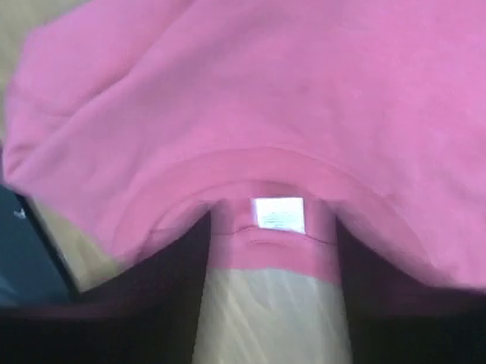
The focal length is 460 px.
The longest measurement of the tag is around 1.1 inches.
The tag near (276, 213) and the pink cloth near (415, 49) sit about 4.7 inches from each other.
